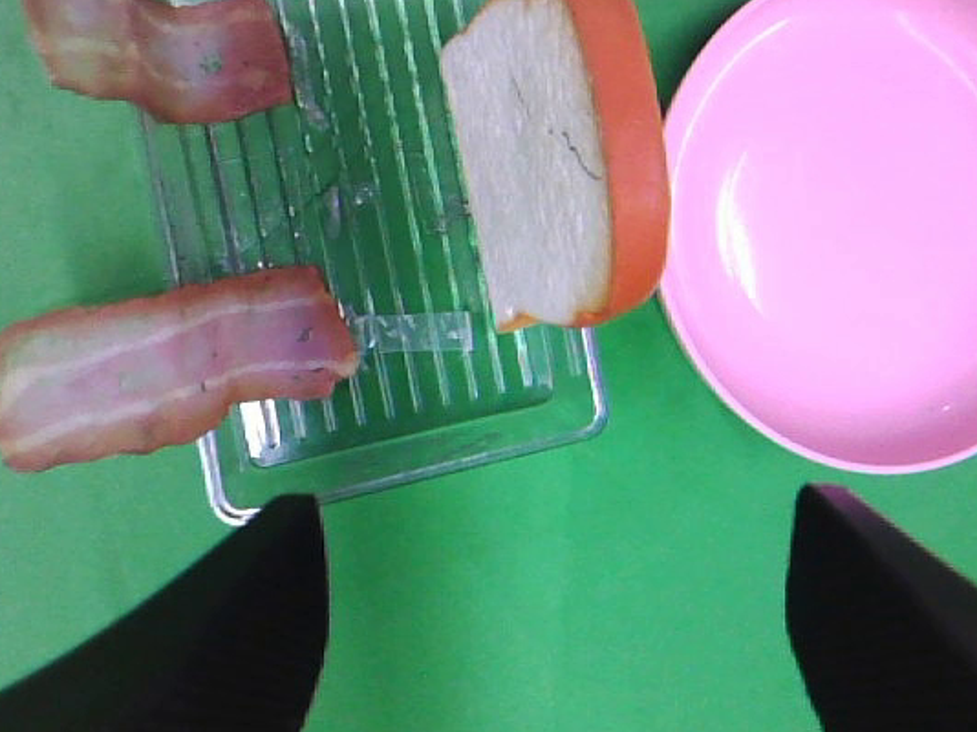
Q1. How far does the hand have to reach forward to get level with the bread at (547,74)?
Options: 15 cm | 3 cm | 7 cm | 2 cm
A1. 15 cm

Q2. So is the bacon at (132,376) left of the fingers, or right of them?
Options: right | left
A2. left

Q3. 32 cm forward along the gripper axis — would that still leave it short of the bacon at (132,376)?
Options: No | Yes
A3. No

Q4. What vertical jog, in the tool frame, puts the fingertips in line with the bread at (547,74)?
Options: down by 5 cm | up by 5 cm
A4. up by 5 cm

